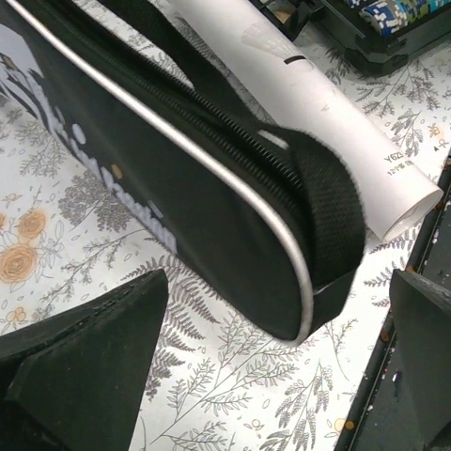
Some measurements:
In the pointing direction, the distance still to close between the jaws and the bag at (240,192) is 27 millimetres.
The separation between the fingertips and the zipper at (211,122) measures 68 millimetres.
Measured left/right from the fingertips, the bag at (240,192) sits 14 millimetres to the left.
